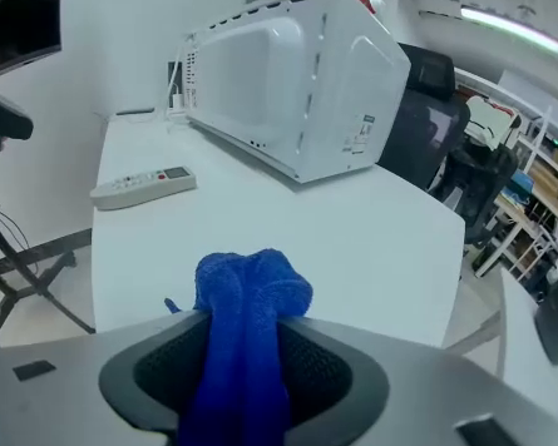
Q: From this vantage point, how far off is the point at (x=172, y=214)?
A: about 0.189 metres
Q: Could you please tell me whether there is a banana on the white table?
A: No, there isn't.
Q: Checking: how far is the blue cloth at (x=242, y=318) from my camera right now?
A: about 0.090 metres
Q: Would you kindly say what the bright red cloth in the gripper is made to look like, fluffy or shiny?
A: Fluffy, but the cloth is blue, not red.
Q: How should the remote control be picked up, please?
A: Grip it gently by its sides, avoiding the buttons.
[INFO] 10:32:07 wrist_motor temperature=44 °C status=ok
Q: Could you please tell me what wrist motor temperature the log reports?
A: The log reports a wrist motor temperature of 44 °C.
